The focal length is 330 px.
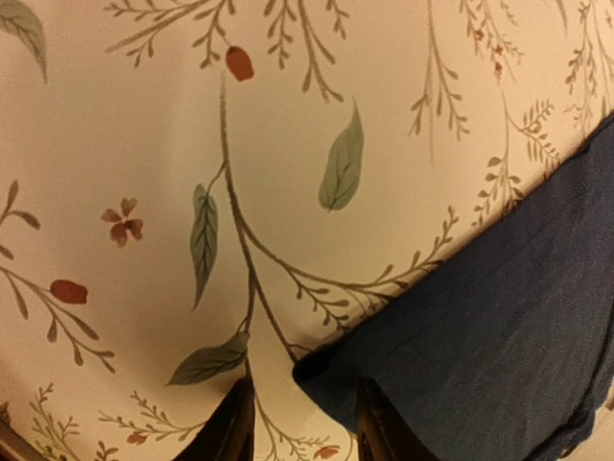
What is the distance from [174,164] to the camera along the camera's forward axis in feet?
0.227

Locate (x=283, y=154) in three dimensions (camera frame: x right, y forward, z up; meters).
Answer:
(-0.005, 0.076, 0.017)

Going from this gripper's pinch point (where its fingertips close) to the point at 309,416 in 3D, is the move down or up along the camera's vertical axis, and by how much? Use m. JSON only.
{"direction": "down", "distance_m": 0.018}

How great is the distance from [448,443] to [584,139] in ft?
0.589

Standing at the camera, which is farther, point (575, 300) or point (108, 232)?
point (575, 300)

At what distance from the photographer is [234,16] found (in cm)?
6.2

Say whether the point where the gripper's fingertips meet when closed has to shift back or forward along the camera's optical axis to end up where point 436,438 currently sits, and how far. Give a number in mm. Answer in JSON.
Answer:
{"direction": "forward", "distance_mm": 49}

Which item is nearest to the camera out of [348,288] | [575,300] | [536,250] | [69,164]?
[69,164]

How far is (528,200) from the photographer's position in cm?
10.5

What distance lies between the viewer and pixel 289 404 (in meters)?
0.102

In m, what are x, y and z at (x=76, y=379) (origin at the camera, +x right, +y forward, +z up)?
(-0.071, 0.077, -0.047)

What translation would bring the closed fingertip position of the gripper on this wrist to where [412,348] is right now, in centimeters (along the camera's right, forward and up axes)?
(3.9, 1.5, 0.8)

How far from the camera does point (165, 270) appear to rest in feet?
0.249

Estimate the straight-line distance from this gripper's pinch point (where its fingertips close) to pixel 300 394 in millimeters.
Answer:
10

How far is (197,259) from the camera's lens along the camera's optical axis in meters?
0.077

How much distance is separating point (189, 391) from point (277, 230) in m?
0.058

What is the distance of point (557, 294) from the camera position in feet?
0.446

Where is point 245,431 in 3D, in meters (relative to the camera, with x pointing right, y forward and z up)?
(-0.017, 0.078, -0.057)

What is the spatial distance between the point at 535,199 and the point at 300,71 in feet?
0.332

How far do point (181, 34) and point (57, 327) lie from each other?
0.083 m

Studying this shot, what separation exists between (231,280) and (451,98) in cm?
8.0

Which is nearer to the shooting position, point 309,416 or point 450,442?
point 309,416

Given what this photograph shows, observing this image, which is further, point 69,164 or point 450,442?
point 450,442

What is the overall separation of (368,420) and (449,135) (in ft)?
0.271

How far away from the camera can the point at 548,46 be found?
90mm

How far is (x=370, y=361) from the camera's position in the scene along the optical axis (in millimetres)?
104

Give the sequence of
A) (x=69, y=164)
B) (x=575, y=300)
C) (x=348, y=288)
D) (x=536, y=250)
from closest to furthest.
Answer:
(x=69, y=164)
(x=348, y=288)
(x=536, y=250)
(x=575, y=300)
